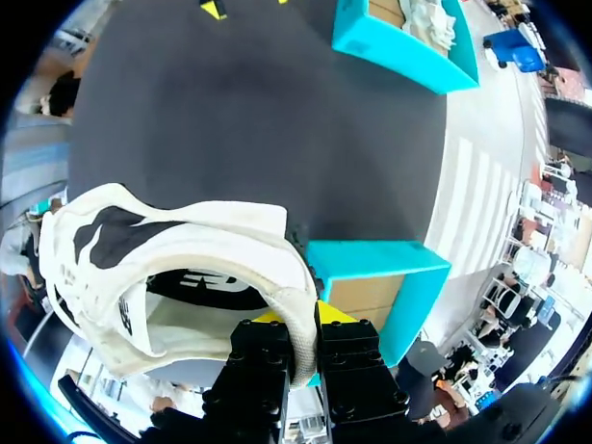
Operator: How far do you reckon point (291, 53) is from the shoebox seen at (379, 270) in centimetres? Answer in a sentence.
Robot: Measured point to point, point (291, 53) and the shoebox seen at (379, 270) are 42.7 centimeters apart.
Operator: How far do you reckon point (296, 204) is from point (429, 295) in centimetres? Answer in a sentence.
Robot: Measured point to point, point (296, 204) and point (429, 295) are 38.5 centimeters apart.
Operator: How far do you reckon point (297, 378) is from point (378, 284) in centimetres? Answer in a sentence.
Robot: Measured point to point, point (297, 378) and point (378, 284) are 46.6 centimeters apart.
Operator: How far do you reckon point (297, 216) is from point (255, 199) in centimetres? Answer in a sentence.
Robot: Measured point to point, point (297, 216) and point (255, 199) are 8.7 centimeters apart.
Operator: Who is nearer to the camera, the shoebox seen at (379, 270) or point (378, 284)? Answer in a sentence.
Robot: When the shoebox seen at (379, 270) and point (378, 284) are compared by distance to the camera, the closer is the shoebox seen at (379, 270).
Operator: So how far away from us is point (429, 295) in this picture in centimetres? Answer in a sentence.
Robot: In this image, the depth of point (429, 295) is roughly 39.1 centimeters.
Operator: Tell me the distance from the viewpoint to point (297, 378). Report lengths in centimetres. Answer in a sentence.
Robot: The distance from the camera to point (297, 378) is 8.3 centimeters.
